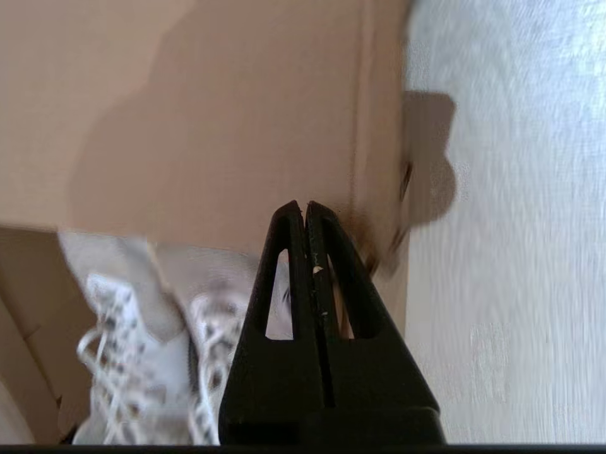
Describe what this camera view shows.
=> A black two-fingered gripper reaches in from the bottom, over the edge of a brown cardboard box. Pale shoes with white laces can be seen inside the box, which is partly covered by a cardboard flap or lid. The box rests on a light grey surface, and dark shadows fall across the cardboard and the surface.
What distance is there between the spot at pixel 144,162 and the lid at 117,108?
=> Best guess: 2.8 centimeters.
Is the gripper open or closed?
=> The gripper looks closed, with its two black fingertips nearly touching.
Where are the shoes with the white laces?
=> They are inside the cardboard box, partly under its flap or lid.
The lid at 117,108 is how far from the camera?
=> I'd estimate 18.2 centimeters.
